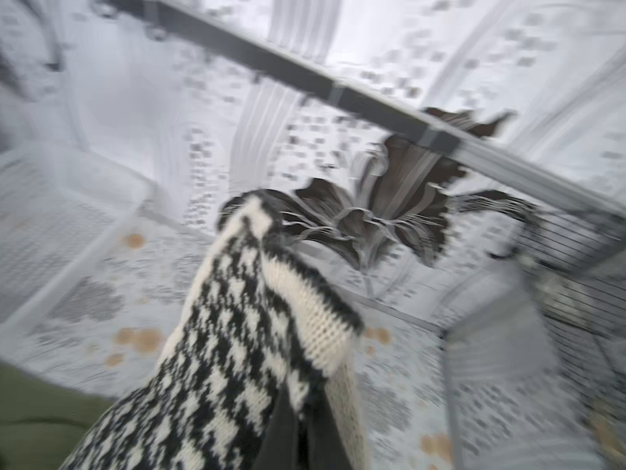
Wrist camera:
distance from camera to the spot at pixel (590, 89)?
It's about 34.6 cm away.

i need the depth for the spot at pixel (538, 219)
I'd say 47.6 cm.

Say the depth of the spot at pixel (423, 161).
I'd say 45.0 cm.

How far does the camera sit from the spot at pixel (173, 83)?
44.4 cm, roughly.

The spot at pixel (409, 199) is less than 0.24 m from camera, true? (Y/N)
N

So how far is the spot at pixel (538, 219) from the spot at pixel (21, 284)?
roughly 93.7 cm

